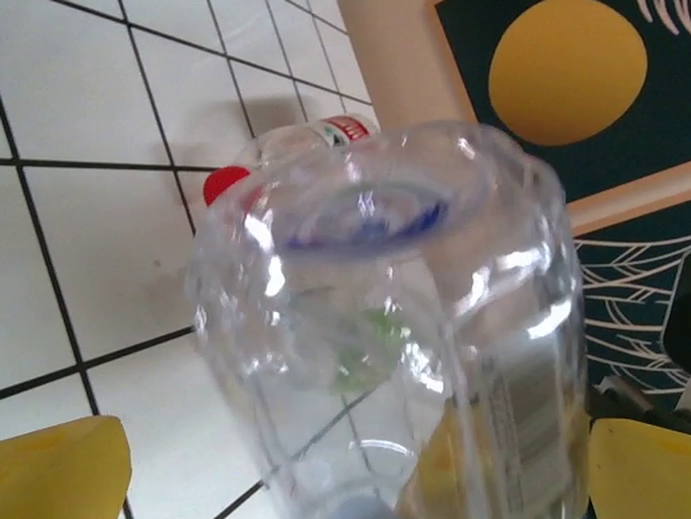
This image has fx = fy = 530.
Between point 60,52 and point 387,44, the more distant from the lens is point 387,44.
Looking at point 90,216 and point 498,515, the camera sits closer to point 498,515.
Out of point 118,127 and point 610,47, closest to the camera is point 118,127.
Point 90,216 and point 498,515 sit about 9.1 in from each other.
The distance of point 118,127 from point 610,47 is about 22.6 in.
